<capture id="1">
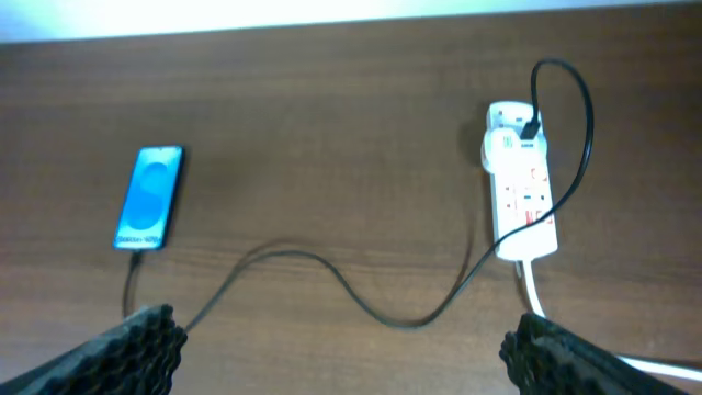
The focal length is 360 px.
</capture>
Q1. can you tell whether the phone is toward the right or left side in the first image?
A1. Left.

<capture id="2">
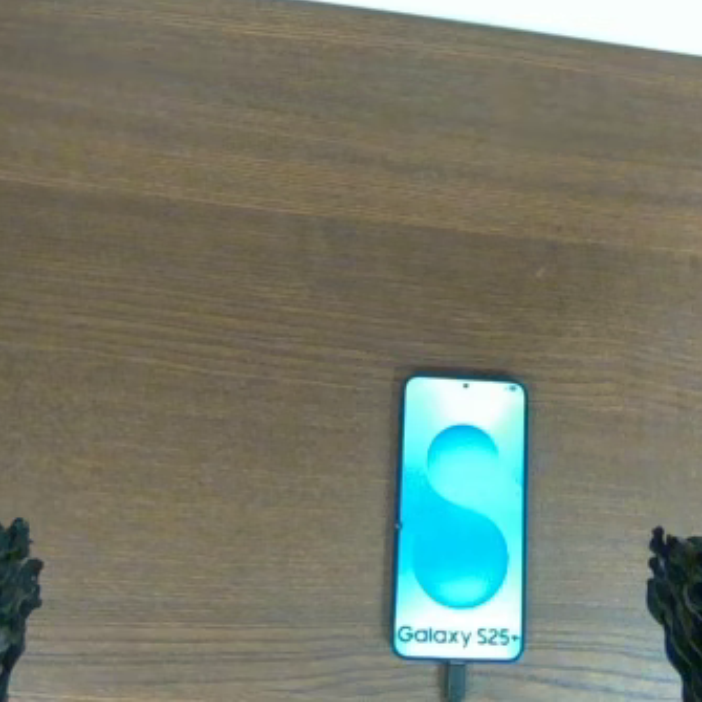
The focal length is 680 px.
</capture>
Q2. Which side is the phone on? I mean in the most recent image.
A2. Right.

